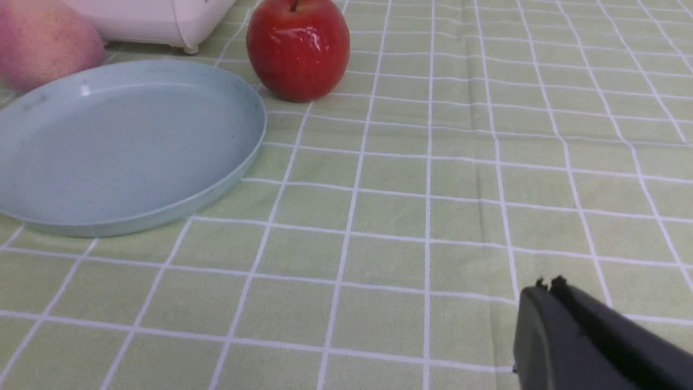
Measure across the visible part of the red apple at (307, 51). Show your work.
Real size ≈ 7.7 cm
Opposite edges: (247, 51), (350, 51)
Size in the image = 350 - 247 = 103 px
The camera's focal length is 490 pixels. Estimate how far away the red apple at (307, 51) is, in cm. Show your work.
Distance = focal length * real size / size in the image = 490 * 7.7 / 103 = 36.6 cm
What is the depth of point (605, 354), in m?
0.083
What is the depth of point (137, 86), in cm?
39.8
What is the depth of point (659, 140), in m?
0.364
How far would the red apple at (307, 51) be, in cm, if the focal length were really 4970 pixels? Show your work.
Distance = focal length * real size / size in the image = 4970 * 7.7 / 103 = 371.5 cm
